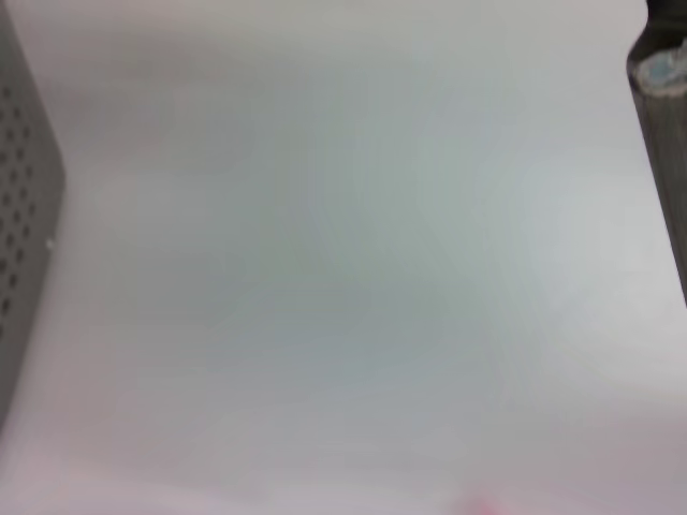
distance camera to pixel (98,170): 30.0 cm
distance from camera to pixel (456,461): 24.8 cm
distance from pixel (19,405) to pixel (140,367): 4.4 cm
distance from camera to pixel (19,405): 24.6 cm
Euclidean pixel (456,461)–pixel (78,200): 19.4 cm
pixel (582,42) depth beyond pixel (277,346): 9.8 cm
